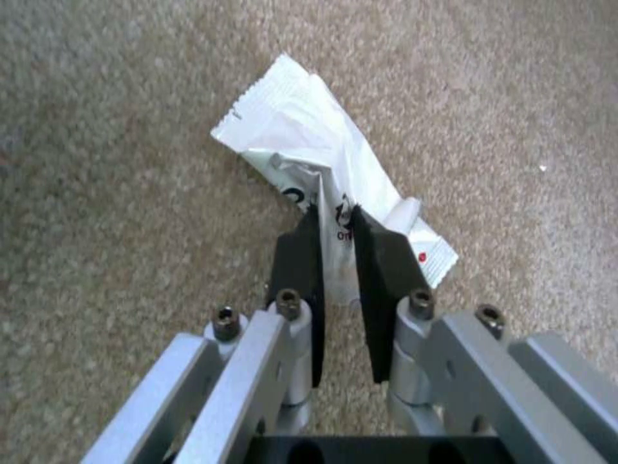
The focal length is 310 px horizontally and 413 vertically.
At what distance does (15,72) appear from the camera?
0.380 ft

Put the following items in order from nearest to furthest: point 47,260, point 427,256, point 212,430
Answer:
point 212,430 → point 47,260 → point 427,256

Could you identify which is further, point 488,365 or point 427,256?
point 427,256

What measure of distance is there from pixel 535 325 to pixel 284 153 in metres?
0.17

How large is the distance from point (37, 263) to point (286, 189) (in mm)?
90

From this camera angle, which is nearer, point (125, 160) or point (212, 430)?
point (212, 430)

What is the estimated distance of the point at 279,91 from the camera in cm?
14.3

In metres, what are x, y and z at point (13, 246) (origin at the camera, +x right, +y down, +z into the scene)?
(-0.099, 0.004, 0.103)

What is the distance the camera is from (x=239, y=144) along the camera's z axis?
138 millimetres

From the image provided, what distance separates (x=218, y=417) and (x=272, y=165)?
90 mm

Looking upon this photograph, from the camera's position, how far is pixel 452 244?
0.18 meters

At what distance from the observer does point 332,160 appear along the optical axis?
13.0cm

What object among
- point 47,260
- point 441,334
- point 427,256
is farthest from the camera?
point 427,256

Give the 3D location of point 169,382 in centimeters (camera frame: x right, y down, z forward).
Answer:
(-2.9, 2.3, 6.4)

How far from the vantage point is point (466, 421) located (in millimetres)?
66

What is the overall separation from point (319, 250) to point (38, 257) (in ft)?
0.31

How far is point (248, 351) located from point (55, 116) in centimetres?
11.1

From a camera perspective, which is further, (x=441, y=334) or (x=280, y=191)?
(x=280, y=191)

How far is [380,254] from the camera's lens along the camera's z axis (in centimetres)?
10.0

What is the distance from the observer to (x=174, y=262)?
12.1cm

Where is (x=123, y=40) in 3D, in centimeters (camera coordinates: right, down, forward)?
(-8.1, -6.2, 13.4)

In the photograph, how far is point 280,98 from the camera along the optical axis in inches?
5.55

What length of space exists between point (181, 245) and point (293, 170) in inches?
1.98
